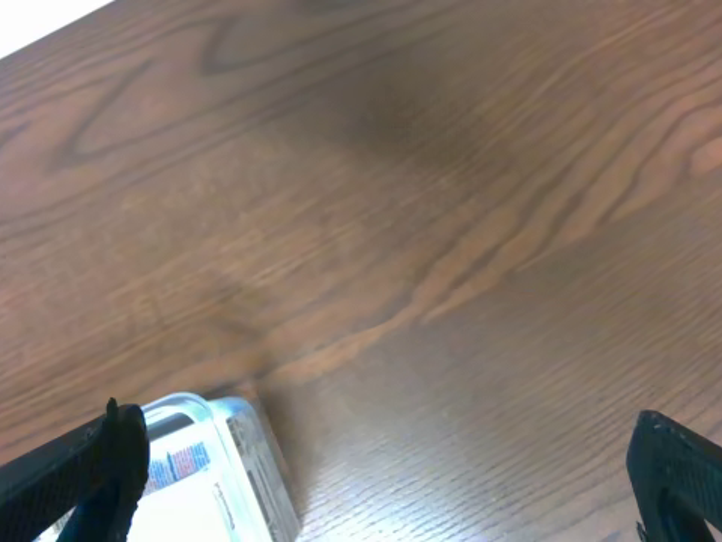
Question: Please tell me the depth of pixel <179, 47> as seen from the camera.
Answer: About 15.5in

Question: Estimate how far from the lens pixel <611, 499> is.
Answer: About 12.4in

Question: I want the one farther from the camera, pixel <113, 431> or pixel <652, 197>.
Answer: Pixel <652, 197>

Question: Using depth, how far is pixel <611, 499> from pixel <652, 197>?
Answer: About 8.3in

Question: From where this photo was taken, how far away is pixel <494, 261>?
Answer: About 13.5in

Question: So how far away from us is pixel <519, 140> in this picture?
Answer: About 13.9in

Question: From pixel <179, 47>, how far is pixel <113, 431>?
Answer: About 15.0in

